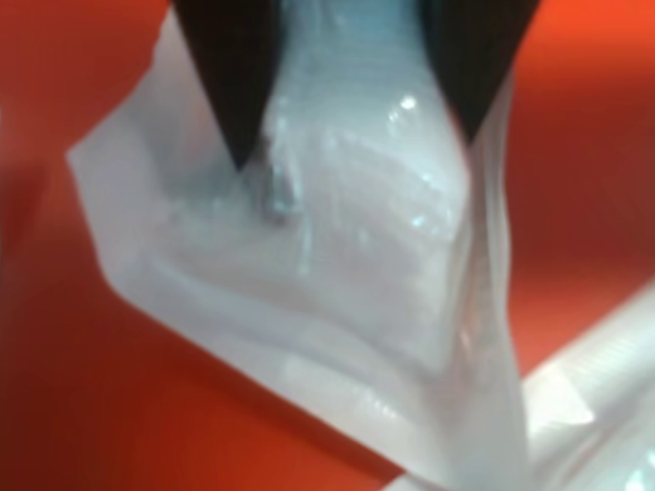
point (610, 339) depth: 10.3 centimetres
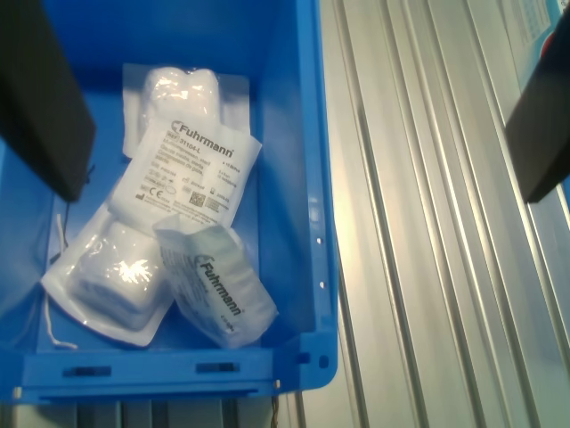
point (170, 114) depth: 33.8 centimetres
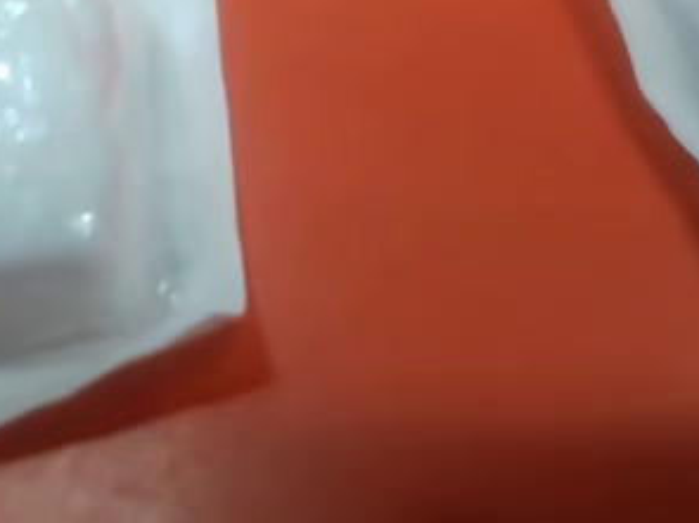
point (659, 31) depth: 18.1 centimetres
